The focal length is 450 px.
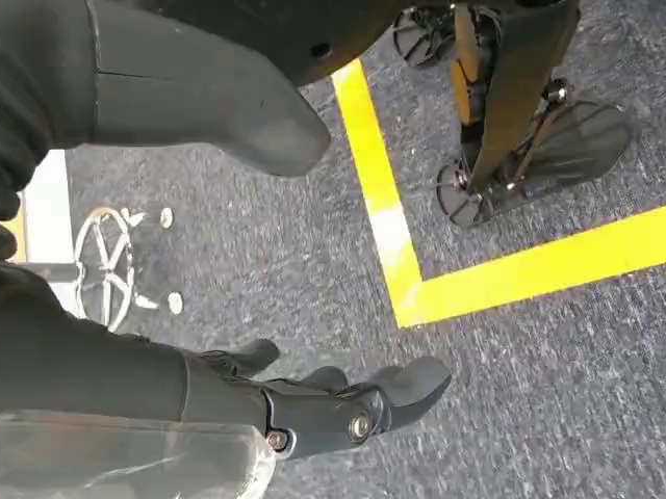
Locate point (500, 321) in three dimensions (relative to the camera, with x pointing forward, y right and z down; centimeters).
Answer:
(60.2, 22.2, 9.7)

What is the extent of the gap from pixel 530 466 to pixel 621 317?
8.62 inches

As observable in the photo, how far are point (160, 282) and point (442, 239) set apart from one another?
678 mm

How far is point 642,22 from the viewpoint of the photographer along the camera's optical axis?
526 mm

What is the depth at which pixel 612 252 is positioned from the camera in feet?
1.742

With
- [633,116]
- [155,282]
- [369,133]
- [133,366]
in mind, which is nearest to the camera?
[133,366]

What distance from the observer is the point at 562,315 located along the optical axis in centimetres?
56.1

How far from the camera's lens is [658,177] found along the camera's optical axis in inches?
20.11

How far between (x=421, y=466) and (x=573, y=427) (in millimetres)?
218

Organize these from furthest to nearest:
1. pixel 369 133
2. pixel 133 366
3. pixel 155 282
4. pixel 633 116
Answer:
1. pixel 155 282
2. pixel 369 133
3. pixel 633 116
4. pixel 133 366

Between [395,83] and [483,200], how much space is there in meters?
0.244

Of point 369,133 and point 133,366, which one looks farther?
point 369,133

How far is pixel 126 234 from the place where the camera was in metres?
1.102

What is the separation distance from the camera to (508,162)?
1.739ft

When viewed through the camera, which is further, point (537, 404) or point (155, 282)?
point (155, 282)

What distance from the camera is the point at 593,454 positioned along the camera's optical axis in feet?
1.749

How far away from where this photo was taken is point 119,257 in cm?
110.4

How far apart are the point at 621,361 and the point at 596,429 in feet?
0.288

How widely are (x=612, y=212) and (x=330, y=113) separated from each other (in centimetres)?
44.4

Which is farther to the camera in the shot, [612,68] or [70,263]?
[70,263]

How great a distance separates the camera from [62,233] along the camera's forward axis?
130.0cm

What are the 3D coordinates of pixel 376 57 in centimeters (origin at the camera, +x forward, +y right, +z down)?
(72.6, 6.9, -30.9)

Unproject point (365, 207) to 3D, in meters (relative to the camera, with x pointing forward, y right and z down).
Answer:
(0.715, 0.051, -0.066)
